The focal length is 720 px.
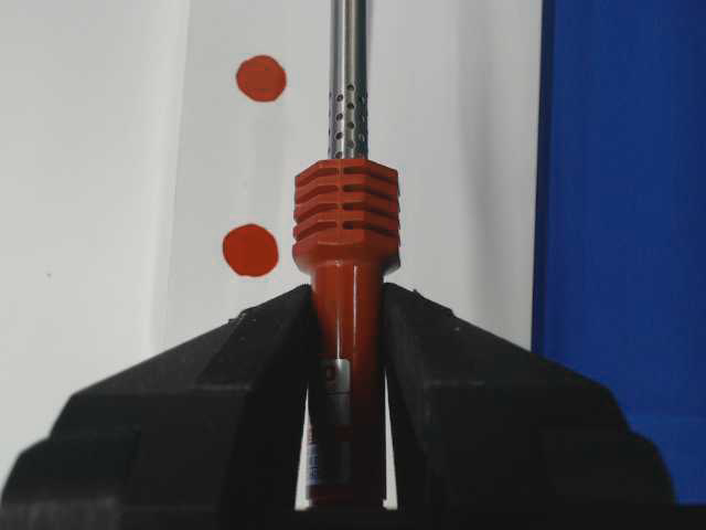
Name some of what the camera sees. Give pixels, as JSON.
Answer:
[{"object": "silver band", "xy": [334, 375]}]

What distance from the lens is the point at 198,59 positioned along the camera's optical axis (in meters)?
0.256

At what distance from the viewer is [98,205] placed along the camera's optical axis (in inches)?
10.40

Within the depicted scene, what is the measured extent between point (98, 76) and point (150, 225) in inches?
2.32

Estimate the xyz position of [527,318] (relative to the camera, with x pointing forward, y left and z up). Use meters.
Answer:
(0.286, -0.072, -0.017)

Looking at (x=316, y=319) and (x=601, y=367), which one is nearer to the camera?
(x=316, y=319)

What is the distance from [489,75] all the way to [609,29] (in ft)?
0.197

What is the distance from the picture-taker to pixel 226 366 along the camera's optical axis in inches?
3.67

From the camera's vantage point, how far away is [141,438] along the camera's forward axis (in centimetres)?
7.5

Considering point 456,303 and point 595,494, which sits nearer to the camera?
point 595,494

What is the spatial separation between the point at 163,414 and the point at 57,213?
0.207 metres

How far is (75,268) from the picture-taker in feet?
0.860

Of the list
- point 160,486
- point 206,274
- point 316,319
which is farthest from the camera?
point 206,274

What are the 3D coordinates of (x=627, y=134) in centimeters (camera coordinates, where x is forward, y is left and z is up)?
(30.2, -11.7, 5.9)

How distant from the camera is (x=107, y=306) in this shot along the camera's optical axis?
0.863 ft

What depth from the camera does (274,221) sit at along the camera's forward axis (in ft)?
0.837

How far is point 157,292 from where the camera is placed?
0.860ft

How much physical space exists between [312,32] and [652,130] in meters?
0.150
